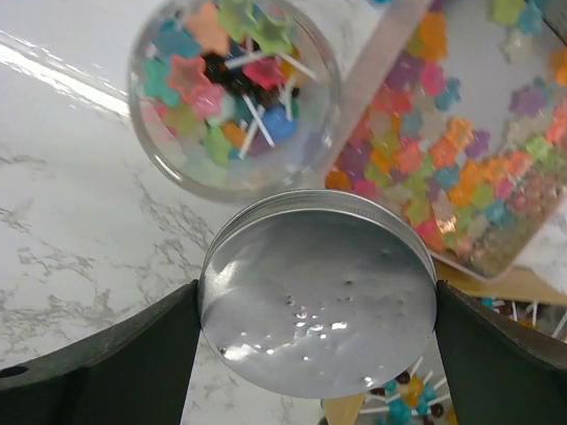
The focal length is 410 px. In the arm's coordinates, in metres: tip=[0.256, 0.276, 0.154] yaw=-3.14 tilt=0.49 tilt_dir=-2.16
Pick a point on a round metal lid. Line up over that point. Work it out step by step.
Round metal lid: at (304, 269)
Where the gripper would land: (317, 296)
Gap right in the image ≈ -0.005 m
Gap up in the image ≈ 0.015 m
Image right, in the arm's axes = (cos(yaw), sin(yaw)) = (cos(-3.14), sin(-3.14)) = (-1.000, -0.002)
Image up, in the arm's axes = (-sin(yaw), cos(yaw)) = (0.002, -1.000)
Move = gap right * image right + gap up * image up = -0.005 * (-1.000, -0.002) + 0.015 * (0.002, -1.000) = (0.005, -0.015) m
Target = tip + move = (0.256, 0.276) + (0.005, -0.015) = (0.261, 0.261) m
Distance to move = sqrt(0.005^2 + (-0.015)^2) = 0.016 m
Already lined up (within 0.02 m)? 0.016 < 0.02, so yes
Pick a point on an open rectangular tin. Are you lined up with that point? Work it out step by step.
Open rectangular tin: at (473, 66)
Where the gripper would land: (317, 296)
Gap right in the image ≈ 0.152 m
Gap up in the image ≈ 0.067 m
Image right, in the arm's axes = (cos(yaw), sin(yaw)) = (cos(-3.14), sin(-3.14)) = (-1.000, -0.002)
Image up, in the arm's axes = (-sin(yaw), cos(yaw)) = (0.002, -1.000)
Move = gap right * image right + gap up * image up = 0.152 * (-1.000, -0.002) + 0.067 * (0.002, -1.000) = (-0.152, -0.067) m
Target = tip + move = (0.256, 0.276) + (-0.152, -0.067) = (0.104, 0.209) m
Distance to move = sqrt((-0.152)^2 + (-0.067)^2) = 0.166 m
Lined up (within 0.02 m)? 0.166 >= 0.02, so no
